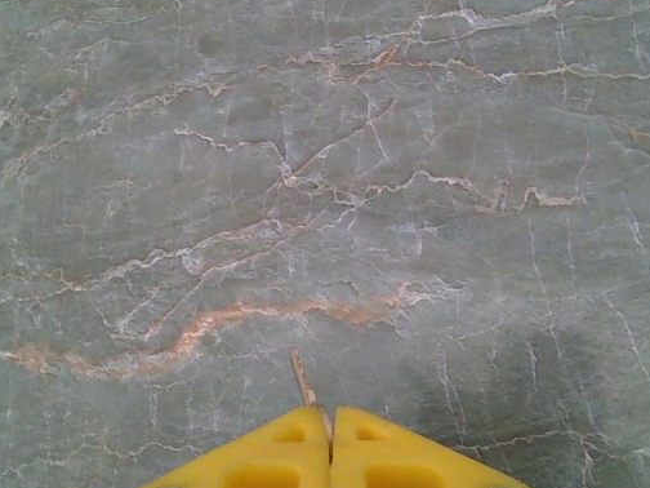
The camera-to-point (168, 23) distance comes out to 22.3 cm.
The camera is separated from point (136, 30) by 23.0 cm.
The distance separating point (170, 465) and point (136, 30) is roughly 18.5 cm.
